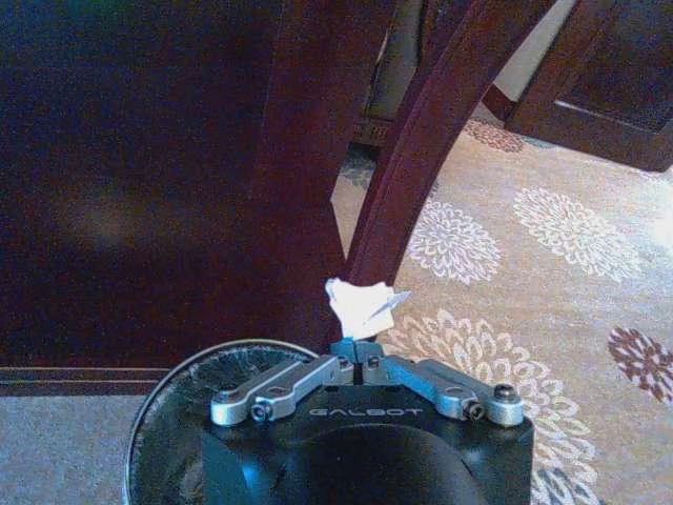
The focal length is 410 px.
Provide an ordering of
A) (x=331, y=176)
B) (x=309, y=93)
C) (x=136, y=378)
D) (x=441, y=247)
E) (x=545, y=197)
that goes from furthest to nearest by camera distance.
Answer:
1. (x=545, y=197)
2. (x=441, y=247)
3. (x=331, y=176)
4. (x=309, y=93)
5. (x=136, y=378)

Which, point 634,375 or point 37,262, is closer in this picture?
point 37,262

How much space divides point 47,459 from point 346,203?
2.599ft

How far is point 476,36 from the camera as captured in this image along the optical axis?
355 mm

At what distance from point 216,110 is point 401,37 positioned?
1.737 ft

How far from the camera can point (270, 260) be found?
30.23 inches

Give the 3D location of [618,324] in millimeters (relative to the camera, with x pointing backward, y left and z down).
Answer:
(-1038, -727, 177)

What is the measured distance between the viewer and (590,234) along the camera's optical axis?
1.32 metres

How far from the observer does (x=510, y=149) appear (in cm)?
163.3

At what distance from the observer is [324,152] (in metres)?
0.80

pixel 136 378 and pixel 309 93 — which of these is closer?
pixel 136 378

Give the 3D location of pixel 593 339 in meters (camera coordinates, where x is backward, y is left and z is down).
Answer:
(-0.971, -0.620, 0.201)

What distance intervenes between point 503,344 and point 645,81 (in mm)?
1488

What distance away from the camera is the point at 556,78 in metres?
1.67

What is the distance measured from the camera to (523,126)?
1802 mm

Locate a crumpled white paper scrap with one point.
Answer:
(361,305)

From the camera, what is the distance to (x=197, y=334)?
24.78 inches

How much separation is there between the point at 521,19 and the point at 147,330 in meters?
0.60
